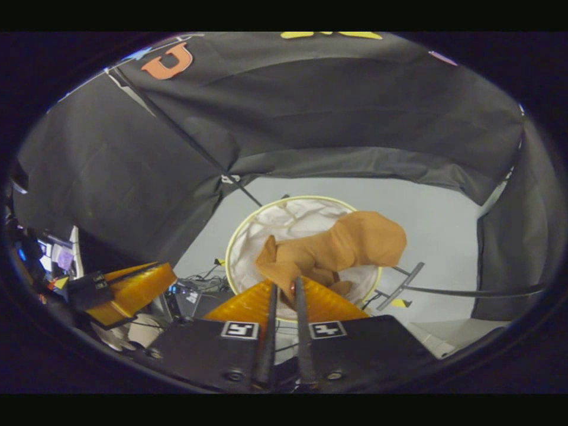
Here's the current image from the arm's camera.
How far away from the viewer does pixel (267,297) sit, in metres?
Somewhere near 0.111 metres.
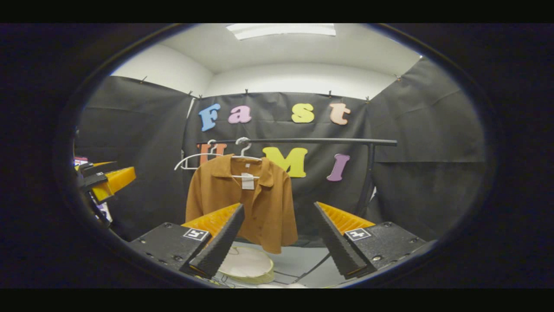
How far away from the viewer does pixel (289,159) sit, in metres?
Somewhere near 0.995 metres.
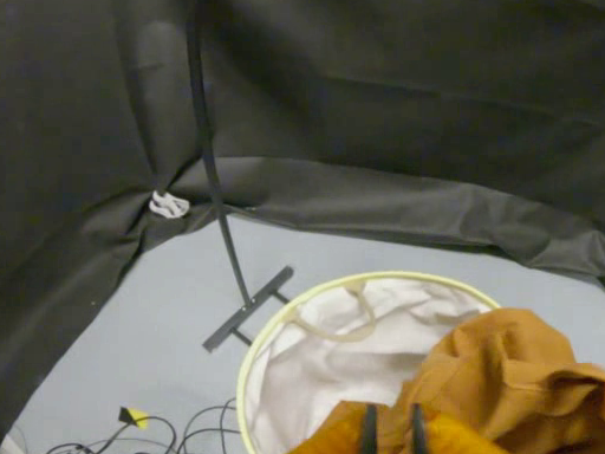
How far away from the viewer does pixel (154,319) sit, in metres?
Somewhere near 1.068 metres.
